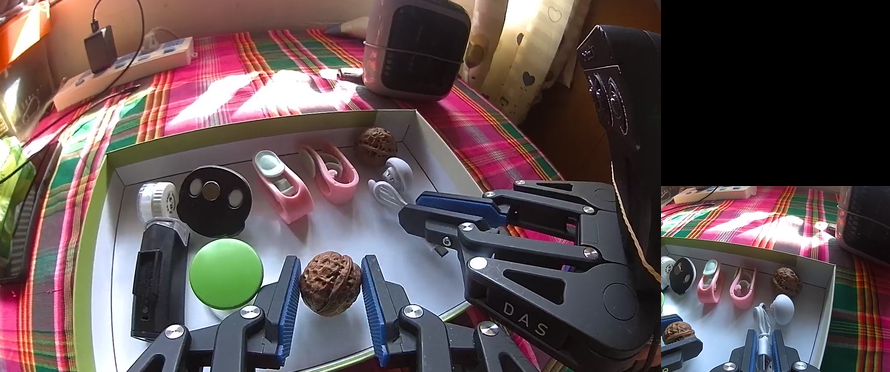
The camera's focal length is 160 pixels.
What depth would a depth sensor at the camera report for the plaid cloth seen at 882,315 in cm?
15.1 cm
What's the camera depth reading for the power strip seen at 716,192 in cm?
35.8 cm
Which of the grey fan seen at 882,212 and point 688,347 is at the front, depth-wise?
point 688,347
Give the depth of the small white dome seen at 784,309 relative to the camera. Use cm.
13.1 cm
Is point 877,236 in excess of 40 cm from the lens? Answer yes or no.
no
